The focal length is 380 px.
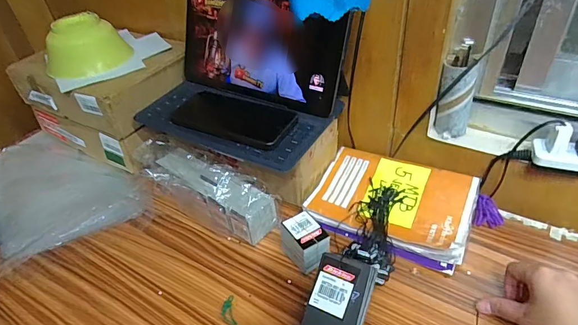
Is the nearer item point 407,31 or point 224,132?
point 407,31

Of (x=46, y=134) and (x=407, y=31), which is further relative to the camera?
(x=46, y=134)

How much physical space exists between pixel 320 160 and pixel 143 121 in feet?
0.902

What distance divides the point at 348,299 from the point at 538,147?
1.011 feet

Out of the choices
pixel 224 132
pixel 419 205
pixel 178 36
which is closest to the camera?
pixel 419 205

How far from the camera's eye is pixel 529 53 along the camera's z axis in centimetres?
48.2

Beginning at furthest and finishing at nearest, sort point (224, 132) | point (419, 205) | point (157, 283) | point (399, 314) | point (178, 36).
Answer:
point (178, 36) > point (224, 132) > point (419, 205) > point (157, 283) > point (399, 314)

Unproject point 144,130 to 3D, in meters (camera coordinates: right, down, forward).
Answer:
(-0.231, -0.051, 0.603)

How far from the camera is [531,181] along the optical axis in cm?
49.3

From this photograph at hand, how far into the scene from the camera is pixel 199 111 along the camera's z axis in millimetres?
591

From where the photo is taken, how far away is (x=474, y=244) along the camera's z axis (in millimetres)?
471

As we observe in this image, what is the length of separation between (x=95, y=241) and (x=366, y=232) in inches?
14.40

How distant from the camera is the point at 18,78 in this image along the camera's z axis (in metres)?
0.623

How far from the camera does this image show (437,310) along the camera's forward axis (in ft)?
1.362

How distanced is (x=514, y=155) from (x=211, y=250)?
406 millimetres

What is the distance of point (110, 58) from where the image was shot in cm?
61.3

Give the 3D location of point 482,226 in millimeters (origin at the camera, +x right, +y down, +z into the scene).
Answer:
(248, 82, 489)

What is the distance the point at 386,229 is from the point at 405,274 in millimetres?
58

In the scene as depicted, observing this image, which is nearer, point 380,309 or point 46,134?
point 380,309

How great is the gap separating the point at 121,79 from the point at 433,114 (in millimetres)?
465

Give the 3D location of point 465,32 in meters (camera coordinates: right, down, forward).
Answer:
(0.219, -0.162, 0.475)

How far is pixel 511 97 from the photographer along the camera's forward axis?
510mm

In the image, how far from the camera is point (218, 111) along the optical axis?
1.986ft
